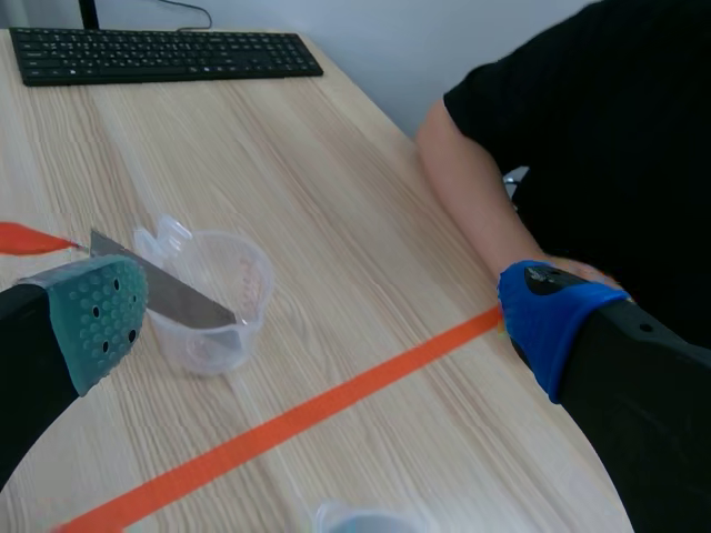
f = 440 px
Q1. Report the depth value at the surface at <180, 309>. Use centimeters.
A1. 31.1 cm

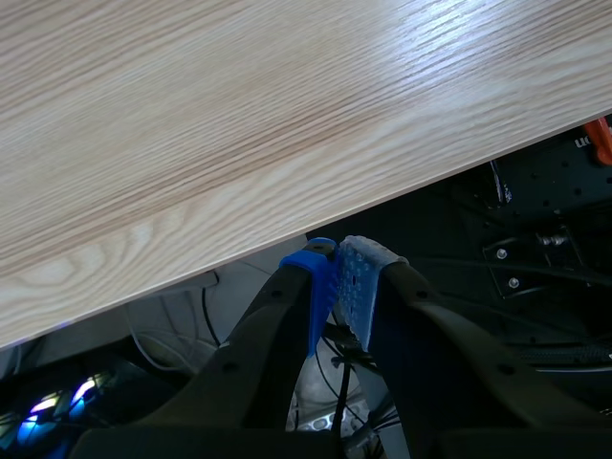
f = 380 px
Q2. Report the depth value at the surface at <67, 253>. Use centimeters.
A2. 20.5 cm

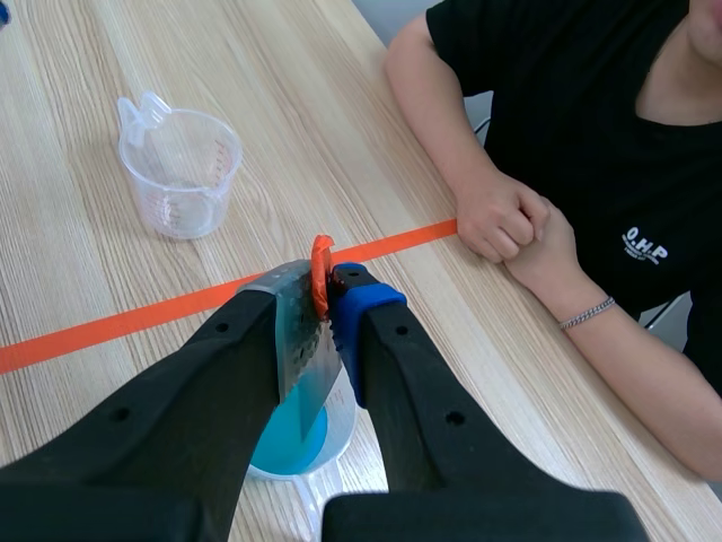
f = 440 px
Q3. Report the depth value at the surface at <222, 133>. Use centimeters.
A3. 38.8 cm

